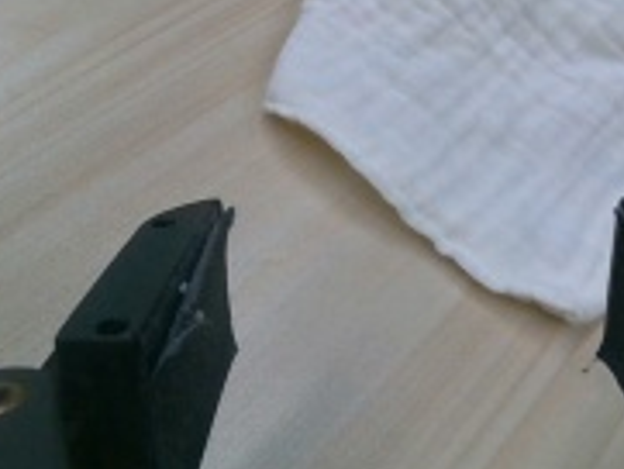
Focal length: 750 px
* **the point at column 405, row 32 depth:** 9.0 in
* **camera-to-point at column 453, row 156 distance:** 8.2 in
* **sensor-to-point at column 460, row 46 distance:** 9.0 in
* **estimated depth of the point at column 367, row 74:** 8.6 in
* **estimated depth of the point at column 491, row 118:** 8.6 in
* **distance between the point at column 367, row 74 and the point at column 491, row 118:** 1.5 in
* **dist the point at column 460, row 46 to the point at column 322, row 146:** 2.4 in
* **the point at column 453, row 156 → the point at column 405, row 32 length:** 1.8 in
